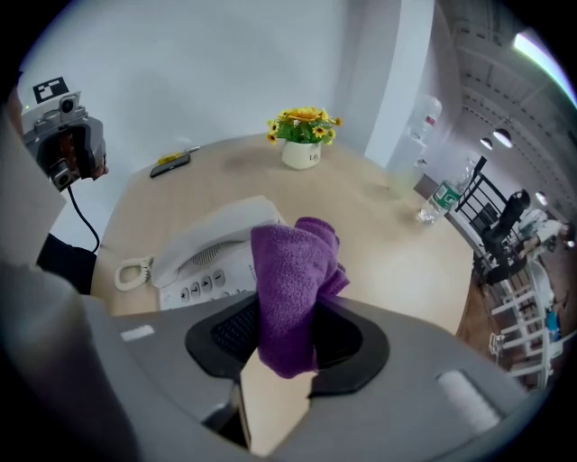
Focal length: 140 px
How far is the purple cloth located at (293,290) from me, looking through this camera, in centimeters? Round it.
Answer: Depth: 7 cm.
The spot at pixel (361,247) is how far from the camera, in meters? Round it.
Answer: It's roughly 0.23 m from the lens.
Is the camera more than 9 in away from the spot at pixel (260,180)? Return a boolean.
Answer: True
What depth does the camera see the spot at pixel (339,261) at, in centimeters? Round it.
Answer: Roughly 21 cm.
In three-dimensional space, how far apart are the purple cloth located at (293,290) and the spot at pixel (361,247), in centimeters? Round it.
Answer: Roughly 21 cm in a straight line.
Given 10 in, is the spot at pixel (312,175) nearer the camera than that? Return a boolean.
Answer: False
